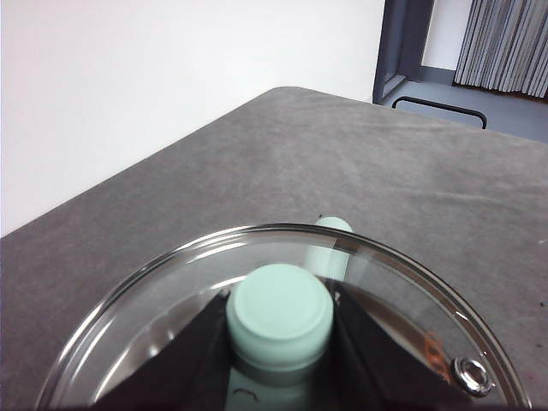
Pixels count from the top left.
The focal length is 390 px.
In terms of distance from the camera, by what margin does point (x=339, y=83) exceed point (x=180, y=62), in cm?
57.0 centimeters
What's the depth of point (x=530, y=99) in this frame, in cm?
300.9 centimeters
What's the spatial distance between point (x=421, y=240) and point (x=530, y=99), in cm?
321.6 centimeters
